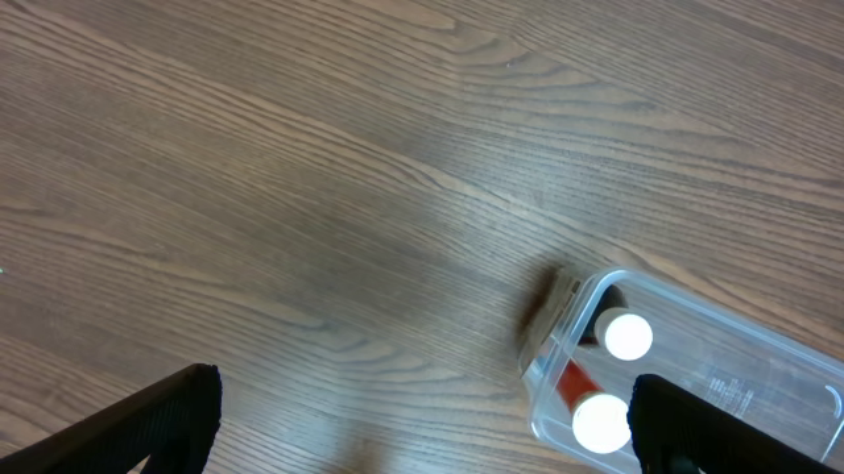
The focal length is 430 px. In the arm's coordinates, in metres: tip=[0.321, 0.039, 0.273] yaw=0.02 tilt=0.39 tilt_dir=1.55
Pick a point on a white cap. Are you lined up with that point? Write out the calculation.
White cap: pixel (623, 328)
Going straight down, the gripper lands at: (418, 257)
Gap right in the image ≈ 0.126 m
Gap up in the image ≈ -0.031 m
Image right, in the arm's axes = (cos(yaw), sin(yaw)) = (cos(0.02), sin(0.02)) = (1.000, 0.020)
Image up, in the arm's axes = (-sin(yaw), cos(yaw)) = (-0.020, 1.000)
Move = gap right × image right + gap up × image up = 0.126 × (1.000, 0.020) + (-0.031) × (-0.020, 1.000) = (0.127, -0.028) m
Target = tip + move = (0.321, 0.039) + (0.127, -0.028) = (0.448, 0.011) m
Length of the move = √(0.127² + (-0.028)²) = 0.130 m
Lined up (within 0.02 m)? 0.130 ≥ 0.02, so no
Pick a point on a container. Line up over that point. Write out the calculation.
Container: pixel (752, 370)
Going straight down, the gripper lands at: (418, 257)
Gap right in the image ≈ 0.304 m
Gap up in the image ≈ -0.100 m
Image right, in the arm's axes = (cos(yaw), sin(yaw)) = (cos(0.02), sin(0.02)) = (1.000, 0.020)
Image up, in the arm's axes = (-sin(yaw), cos(yaw)) = (-0.020, 1.000)
Move = gap right × image right + gap up × image up = 0.304 × (1.000, 0.020) + (-0.100) × (-0.020, 1.000) = (0.306, -0.094) m
Target = tip + move = (0.321, 0.039) + (0.306, -0.094) = (0.627, -0.055) m
Length of the move = √(0.306² + (-0.094)²) = 0.320 m
Lined up before moving (within 0.02 m)? 0.320 ≥ 0.02, so no
